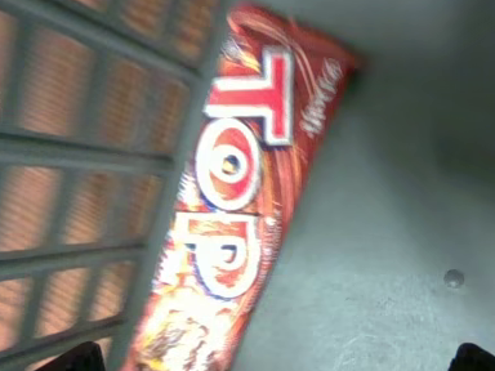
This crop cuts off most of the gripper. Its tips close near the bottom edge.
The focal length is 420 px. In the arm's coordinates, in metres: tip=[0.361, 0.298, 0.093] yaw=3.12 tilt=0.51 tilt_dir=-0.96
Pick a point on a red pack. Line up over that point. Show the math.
Red pack: pixel (285, 68)
Going straight down, the gripper lands at: (332, 296)
Gap right in the image ≈ -0.016 m
Gap up in the image ≈ 0.086 m
Image right, in the arm's axes = (cos(yaw), sin(yaw)) = (cos(3.12), sin(3.12)) = (-1.000, 0.022)
Image up, in the arm's axes = (-sin(yaw), cos(yaw)) = (-0.022, -1.000)
Move = gap right × image right + gap up × image up = -0.016 × (-1.000, 0.022) + 0.086 × (-0.022, -1.000) = (0.014, -0.086) m
Goal = tip + move = (0.361, 0.298) + (0.014, -0.086) = (0.375, 0.212) m
Distance to move = √(0.014² + (-0.086)²) = 0.087 m
Lined up to begin with (within 0.02 m)? 0.087 ≥ 0.02, so no
